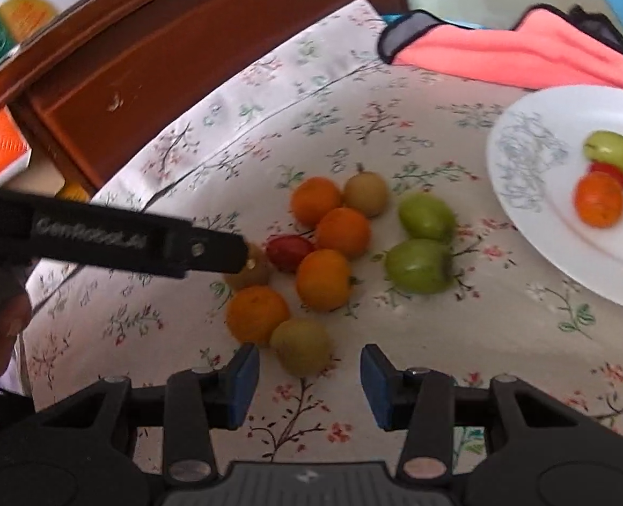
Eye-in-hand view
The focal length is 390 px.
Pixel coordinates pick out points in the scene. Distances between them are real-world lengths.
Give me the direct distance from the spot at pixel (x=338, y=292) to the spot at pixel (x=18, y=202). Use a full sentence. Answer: Taking depth into account, the spot at pixel (x=338, y=292) and the spot at pixel (x=18, y=202) are 5.8 inches apart.
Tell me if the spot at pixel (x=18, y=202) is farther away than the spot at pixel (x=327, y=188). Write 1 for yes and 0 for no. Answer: 0
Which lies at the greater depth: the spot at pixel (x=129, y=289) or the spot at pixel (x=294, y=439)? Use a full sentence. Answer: Of the spot at pixel (x=129, y=289) and the spot at pixel (x=294, y=439), the one with the larger depth is the spot at pixel (x=129, y=289).
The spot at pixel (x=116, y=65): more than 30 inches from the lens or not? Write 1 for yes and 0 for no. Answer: 0
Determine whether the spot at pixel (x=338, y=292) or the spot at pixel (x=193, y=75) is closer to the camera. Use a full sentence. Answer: Between the spot at pixel (x=338, y=292) and the spot at pixel (x=193, y=75), the one closer to the camera is the spot at pixel (x=338, y=292).
